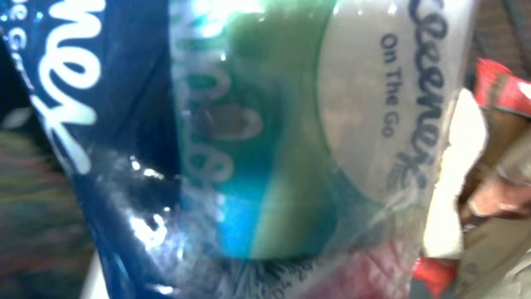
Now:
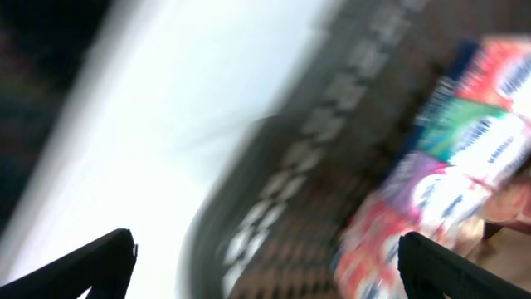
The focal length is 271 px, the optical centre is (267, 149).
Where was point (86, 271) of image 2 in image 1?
on the gripper
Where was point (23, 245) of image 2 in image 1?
out of view
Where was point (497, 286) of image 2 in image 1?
on the gripper
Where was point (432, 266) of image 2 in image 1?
on the gripper
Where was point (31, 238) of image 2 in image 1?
out of view
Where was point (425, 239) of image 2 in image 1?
on the gripper
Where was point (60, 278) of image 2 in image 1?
on the gripper
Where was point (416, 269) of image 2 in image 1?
on the gripper
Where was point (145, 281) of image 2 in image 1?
out of view
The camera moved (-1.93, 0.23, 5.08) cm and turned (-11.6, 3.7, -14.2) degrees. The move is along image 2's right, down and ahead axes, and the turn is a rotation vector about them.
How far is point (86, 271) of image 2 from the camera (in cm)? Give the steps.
In image 1: it moves with the camera, so can't triangulate
Estimated depth ≈ 7.2 cm
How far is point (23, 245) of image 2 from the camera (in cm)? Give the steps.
In image 1: out of view, so can't triangulate
Estimated depth ≈ 33.2 cm
